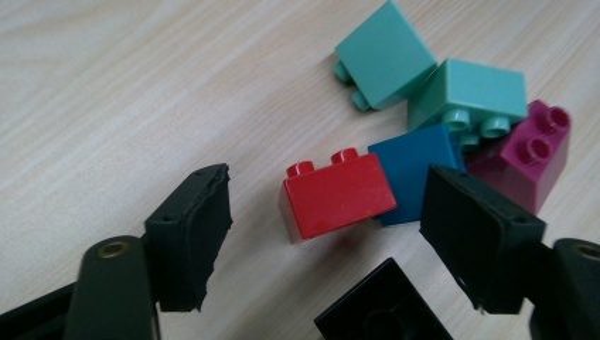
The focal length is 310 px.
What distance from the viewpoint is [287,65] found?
14.2 cm

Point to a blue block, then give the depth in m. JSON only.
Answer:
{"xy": [413, 176], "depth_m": 0.111}

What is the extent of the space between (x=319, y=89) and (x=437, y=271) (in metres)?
0.09

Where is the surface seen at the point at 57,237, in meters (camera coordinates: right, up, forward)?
(-0.088, -0.024, 0.111)

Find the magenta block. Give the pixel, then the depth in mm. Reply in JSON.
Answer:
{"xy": [527, 152], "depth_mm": 107}

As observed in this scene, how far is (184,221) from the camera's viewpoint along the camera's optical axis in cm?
6.5

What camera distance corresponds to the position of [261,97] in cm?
13.6

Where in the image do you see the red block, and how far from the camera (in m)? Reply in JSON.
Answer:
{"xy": [338, 194], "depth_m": 0.095}

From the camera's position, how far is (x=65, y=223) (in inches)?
4.43

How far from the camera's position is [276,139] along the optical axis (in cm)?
13.1

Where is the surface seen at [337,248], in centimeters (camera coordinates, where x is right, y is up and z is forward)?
(1.5, -3.1, 12.2)

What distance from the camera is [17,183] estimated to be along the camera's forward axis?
114mm

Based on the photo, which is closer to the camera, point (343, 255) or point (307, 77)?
point (343, 255)

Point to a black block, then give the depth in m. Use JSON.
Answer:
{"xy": [382, 303], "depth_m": 0.097}

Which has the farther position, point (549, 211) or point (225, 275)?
point (549, 211)

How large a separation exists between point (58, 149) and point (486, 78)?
0.17 meters

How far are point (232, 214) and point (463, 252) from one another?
3.16 inches

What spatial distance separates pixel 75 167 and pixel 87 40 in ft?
0.19

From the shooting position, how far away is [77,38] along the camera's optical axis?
0.13m

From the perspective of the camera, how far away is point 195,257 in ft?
0.23
